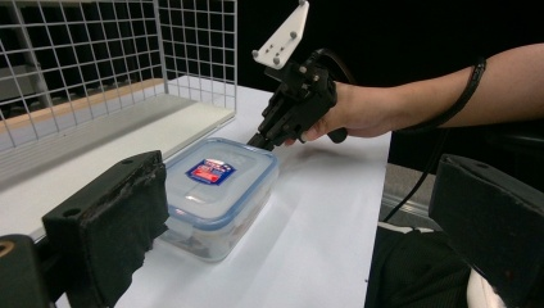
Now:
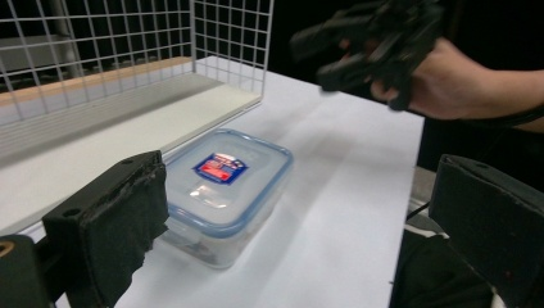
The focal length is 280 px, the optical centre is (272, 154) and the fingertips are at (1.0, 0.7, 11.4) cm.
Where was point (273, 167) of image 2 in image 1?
[259, 168]
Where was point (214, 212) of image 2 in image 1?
[205, 209]
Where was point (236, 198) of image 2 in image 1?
[225, 196]
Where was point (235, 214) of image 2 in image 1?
[223, 210]
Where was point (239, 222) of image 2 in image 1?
[226, 216]
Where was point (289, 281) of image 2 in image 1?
[277, 273]
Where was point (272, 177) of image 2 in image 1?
[258, 177]
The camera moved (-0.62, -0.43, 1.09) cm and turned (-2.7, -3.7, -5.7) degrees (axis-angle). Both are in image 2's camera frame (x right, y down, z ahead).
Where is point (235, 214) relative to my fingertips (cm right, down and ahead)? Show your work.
Match in image 1: (223, 210)
Lens distortion: too large to triangulate
Estimated depth: about 19.1 cm
Right of the camera = (x - centre x) * depth / focal length = (235 - 272) * 19.1 / 280 = -2.5 cm
Down from the camera = (y - centre y) * depth / focal length = (214 - 154) * 19.1 / 280 = 4.1 cm
Offset = (right, down, depth) - fingertips = (-2.5, 4.1, 19.1) - (1.0, 0.7, 11.4) = (-3.5, 3.4, 7.7) cm
Is that point where the fingertips would close? no
